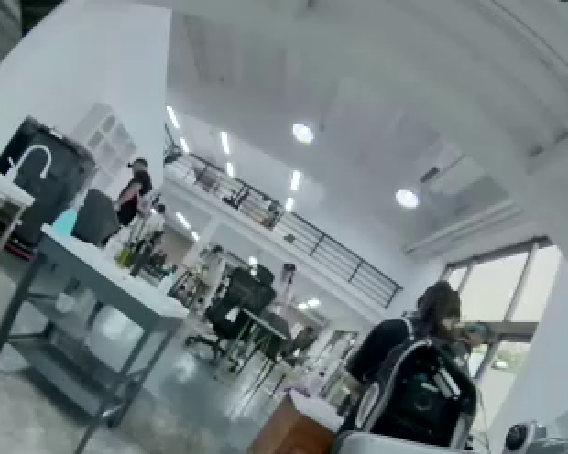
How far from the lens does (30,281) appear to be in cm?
93.3

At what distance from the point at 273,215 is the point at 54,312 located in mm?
6687

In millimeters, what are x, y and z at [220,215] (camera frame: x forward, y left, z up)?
(7093, 1582, 337)

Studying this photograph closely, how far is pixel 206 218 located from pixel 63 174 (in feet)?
17.14

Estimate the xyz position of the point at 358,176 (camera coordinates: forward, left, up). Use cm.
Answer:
(761.4, -193.9, 136.0)

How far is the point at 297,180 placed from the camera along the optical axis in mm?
7804

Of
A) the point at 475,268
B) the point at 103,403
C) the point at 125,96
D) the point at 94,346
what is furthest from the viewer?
the point at 475,268

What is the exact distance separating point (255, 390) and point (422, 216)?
6.45 meters

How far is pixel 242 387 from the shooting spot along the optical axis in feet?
7.84

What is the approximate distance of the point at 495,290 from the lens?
463.9 cm

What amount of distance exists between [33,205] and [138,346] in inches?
69.00

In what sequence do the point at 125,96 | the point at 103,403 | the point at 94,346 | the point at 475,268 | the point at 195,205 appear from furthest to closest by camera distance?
the point at 195,205
the point at 475,268
the point at 125,96
the point at 94,346
the point at 103,403

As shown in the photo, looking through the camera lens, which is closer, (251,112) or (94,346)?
(94,346)

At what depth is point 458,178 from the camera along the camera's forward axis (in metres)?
5.28

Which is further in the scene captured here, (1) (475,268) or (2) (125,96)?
(1) (475,268)

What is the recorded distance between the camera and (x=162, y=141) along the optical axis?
5.04 metres

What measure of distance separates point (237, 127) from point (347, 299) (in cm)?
542.8

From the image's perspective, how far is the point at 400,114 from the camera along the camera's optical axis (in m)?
5.89

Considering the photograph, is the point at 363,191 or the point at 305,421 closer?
the point at 305,421

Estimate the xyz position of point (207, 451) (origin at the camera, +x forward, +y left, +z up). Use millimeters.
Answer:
(1063, 376, -1132)

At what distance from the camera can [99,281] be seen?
0.92m

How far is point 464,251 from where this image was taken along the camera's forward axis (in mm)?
5959

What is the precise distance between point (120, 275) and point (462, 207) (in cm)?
682.7
